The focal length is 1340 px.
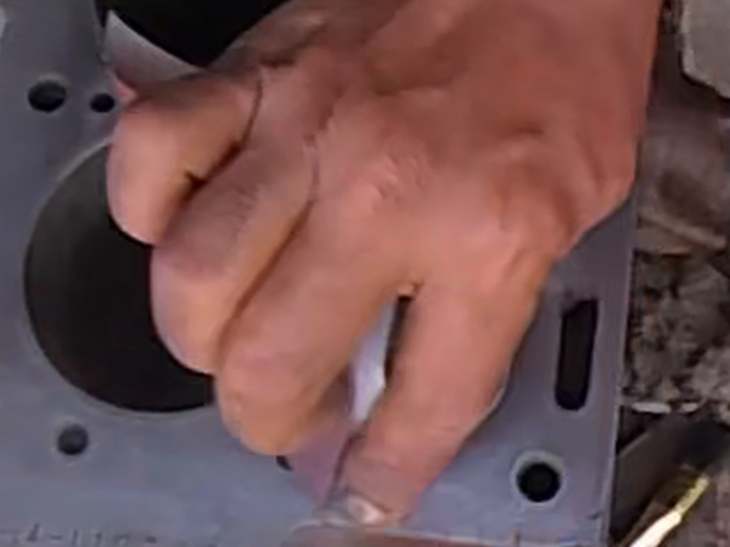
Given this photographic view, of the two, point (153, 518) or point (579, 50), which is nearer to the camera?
point (579, 50)

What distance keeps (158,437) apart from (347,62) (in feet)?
0.37

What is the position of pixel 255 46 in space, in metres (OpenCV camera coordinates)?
(-0.024, -0.049, 0.292)

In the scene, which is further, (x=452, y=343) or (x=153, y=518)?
(x=153, y=518)

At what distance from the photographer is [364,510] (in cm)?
31.8

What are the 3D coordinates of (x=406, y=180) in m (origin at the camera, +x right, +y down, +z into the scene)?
(0.008, -0.018, 0.266)

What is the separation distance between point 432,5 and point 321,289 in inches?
2.68

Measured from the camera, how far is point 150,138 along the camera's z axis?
0.27 m

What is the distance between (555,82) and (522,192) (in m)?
0.03

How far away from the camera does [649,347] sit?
2.706 feet

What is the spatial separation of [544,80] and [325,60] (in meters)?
0.05

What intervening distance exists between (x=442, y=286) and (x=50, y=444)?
0.12 metres

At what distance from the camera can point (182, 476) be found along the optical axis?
33.6 centimetres

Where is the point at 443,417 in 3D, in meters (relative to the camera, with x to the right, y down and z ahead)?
(0.017, 0.031, 0.292)

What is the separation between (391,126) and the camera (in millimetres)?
269

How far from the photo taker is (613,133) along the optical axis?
0.28 metres

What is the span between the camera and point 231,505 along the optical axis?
0.33 m

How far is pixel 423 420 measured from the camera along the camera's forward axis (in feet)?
0.96

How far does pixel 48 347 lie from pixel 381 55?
0.14 metres

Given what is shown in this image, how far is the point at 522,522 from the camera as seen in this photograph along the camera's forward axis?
0.32 metres
